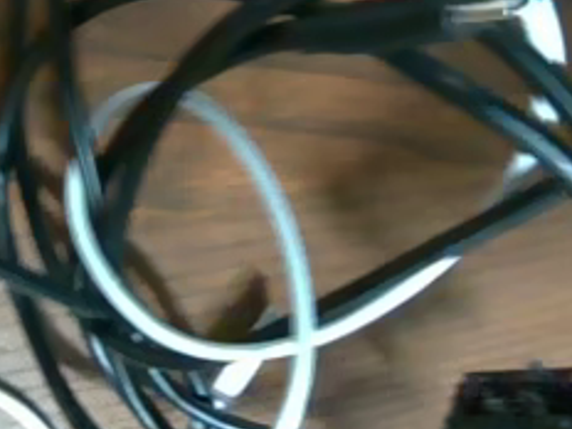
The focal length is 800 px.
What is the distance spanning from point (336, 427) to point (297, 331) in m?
0.04

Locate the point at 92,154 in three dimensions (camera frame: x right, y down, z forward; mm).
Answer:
(-38, -12, 153)

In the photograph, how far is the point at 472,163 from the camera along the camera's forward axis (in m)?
0.23

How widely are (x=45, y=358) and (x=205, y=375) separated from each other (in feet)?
0.13

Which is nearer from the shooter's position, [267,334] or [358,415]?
[267,334]

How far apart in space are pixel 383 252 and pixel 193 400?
0.07 m

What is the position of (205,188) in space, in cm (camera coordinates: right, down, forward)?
(-2.0, -0.6, 19.2)

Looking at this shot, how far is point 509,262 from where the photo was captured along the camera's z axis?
24.4 centimetres

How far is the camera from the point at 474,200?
0.769 ft

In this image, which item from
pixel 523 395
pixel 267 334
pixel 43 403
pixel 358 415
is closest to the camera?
pixel 523 395

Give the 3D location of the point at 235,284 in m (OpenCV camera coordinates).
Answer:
(-0.013, 0.017, 0.199)

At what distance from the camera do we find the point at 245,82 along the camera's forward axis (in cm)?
19.4

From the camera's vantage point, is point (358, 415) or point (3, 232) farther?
point (358, 415)

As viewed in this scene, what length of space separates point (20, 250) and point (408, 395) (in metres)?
0.12

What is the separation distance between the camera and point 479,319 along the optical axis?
0.791ft

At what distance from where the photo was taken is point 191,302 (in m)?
0.19

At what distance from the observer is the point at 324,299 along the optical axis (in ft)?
0.69

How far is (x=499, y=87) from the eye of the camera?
0.764ft

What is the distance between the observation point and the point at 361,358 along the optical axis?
0.22m

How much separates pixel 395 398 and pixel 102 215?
0.11 meters

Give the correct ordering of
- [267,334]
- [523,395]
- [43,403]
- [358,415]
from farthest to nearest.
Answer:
[358,415] → [267,334] → [43,403] → [523,395]

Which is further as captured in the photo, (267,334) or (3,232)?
(267,334)

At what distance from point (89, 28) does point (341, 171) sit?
0.245ft
